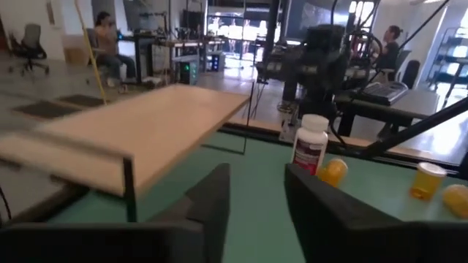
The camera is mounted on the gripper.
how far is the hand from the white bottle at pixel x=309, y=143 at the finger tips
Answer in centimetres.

38.5cm.

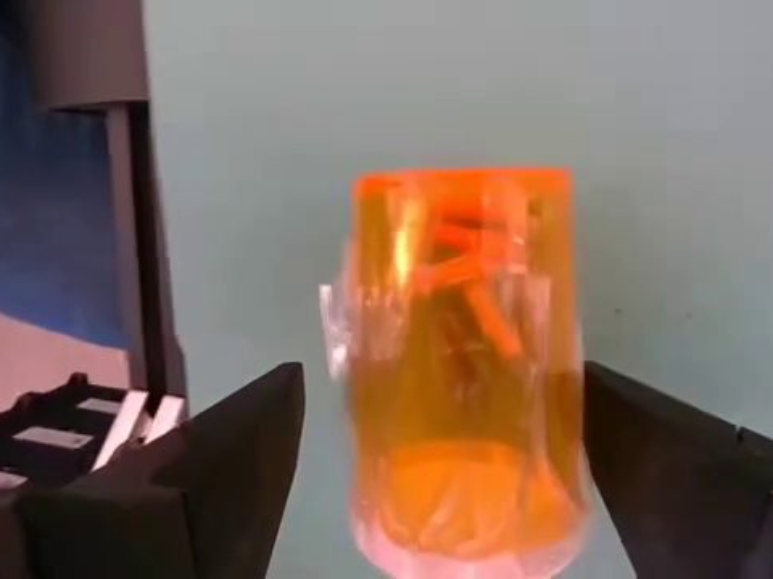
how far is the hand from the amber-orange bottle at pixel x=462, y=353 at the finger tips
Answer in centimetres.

2.5cm.

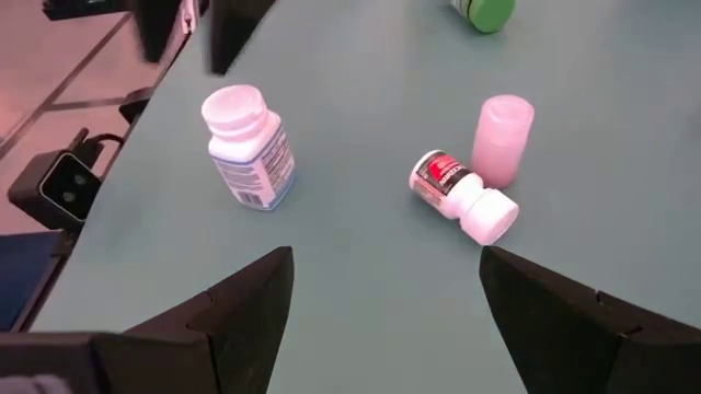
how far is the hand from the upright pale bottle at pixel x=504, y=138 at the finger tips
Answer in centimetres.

15.4cm.

